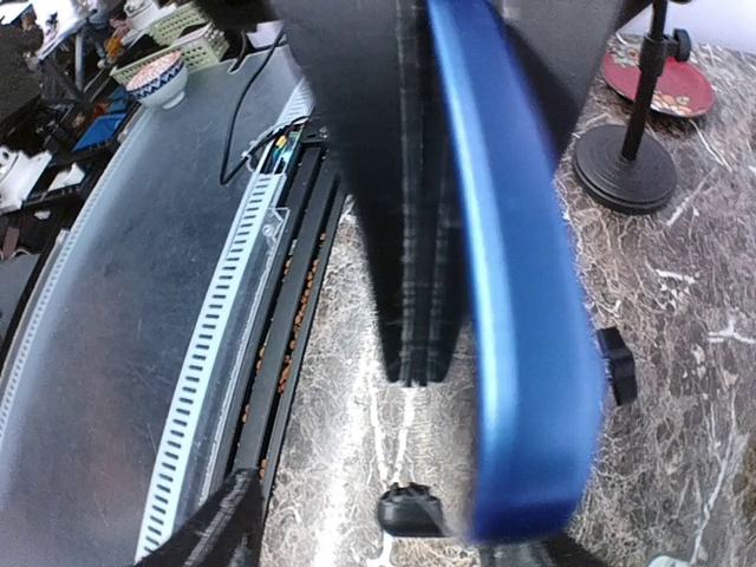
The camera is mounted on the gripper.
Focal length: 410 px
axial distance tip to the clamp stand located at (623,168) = 27.5 centimeters
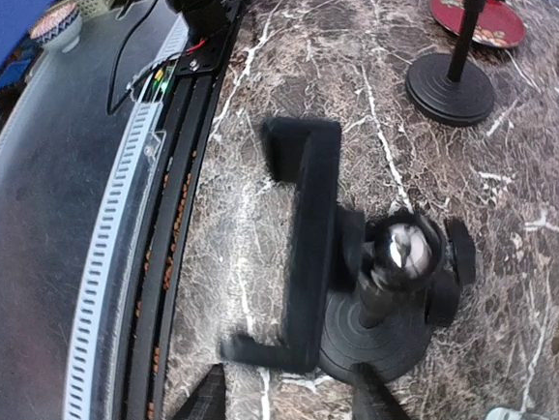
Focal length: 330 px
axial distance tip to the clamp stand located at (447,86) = 29.8 centimeters
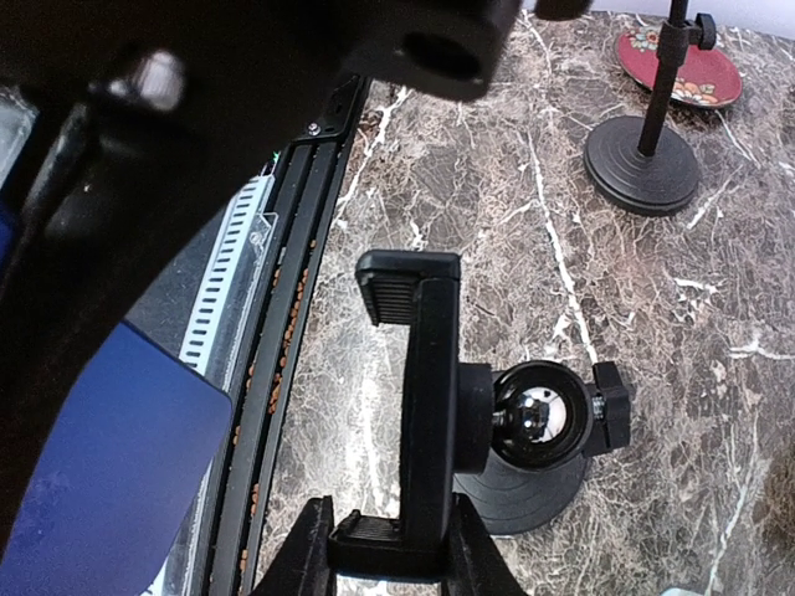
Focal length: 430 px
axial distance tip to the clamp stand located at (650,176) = 25.7 centimeters
